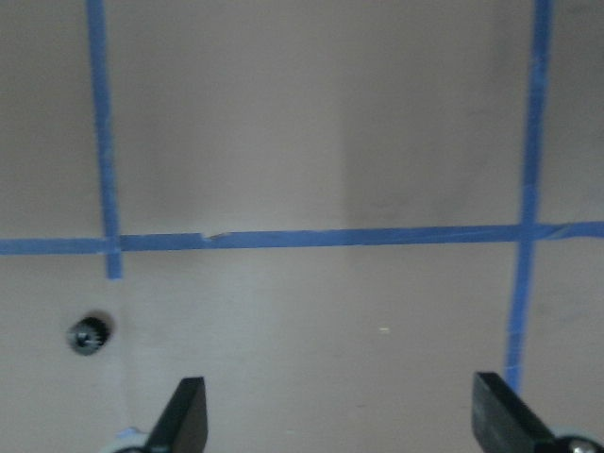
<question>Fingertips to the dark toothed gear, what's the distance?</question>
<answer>Close to 0.18 m.</answer>
